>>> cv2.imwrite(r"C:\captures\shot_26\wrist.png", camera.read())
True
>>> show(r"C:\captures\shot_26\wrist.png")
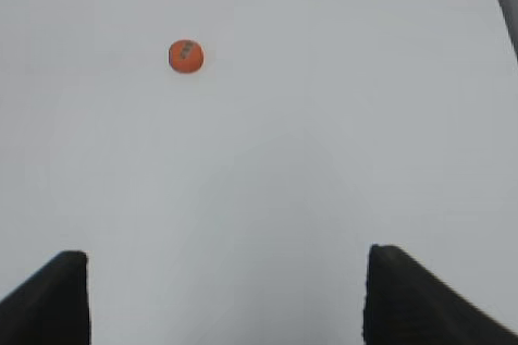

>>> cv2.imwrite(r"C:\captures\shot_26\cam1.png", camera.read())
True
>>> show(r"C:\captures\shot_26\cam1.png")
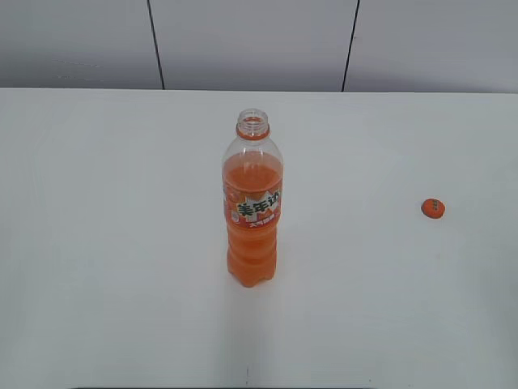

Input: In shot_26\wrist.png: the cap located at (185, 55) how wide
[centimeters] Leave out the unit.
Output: 3.0
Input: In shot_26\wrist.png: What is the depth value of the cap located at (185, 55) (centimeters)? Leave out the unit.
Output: 44.7
